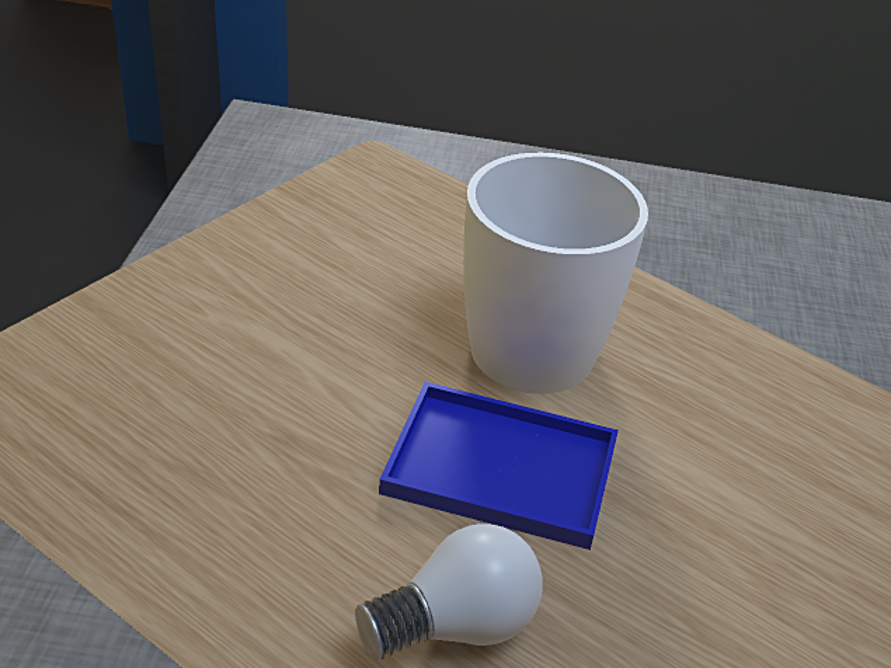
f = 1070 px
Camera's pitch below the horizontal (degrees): 40 deg
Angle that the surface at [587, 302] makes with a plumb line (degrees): 4 deg
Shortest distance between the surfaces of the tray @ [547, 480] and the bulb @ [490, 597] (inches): 1.3 in
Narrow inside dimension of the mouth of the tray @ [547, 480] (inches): 2.8 in
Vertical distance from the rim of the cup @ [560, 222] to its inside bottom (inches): 4.2 in
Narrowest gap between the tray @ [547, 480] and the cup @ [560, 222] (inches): 0.8 in
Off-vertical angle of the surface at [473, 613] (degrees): 26 deg
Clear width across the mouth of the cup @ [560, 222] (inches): 3.6 in
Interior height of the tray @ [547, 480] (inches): 0.3 in
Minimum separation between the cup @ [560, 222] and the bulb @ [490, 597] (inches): 4.9 in
